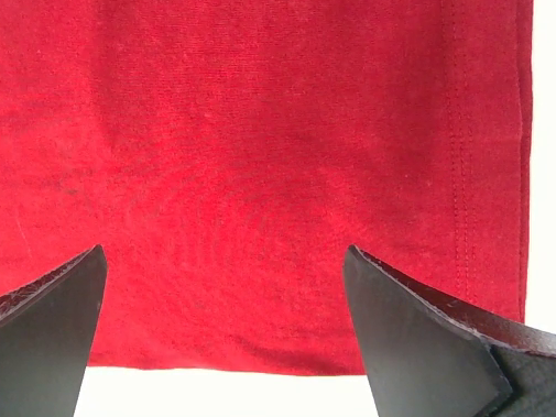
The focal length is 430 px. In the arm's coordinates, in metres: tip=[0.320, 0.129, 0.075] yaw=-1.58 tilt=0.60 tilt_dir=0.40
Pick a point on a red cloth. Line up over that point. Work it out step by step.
Red cloth: at (224, 108)
Where the gripper would land: (258, 201)
Offset right in the picture ≈ -0.016 m
Offset up in the picture ≈ 0.044 m
Picture right, in the arm's axes = (cos(yaw), sin(yaw)) = (cos(-1.58), sin(-1.58)) = (-0.009, -1.000)
Picture up, in the arm's axes = (-sin(yaw), cos(yaw)) = (1.000, -0.009)
Move = offset right × picture right + offset up × picture up = -0.016 × (-0.009, -1.000) + 0.044 × (1.000, -0.009) = (0.044, 0.016) m
Target = tip + move = (0.320, 0.129) + (0.044, 0.016) = (0.364, 0.145) m
Distance to move = √(0.044² + 0.016²) = 0.047 m
Lined up before moving (within 0.02 m)? 0.047 ≥ 0.02, so no
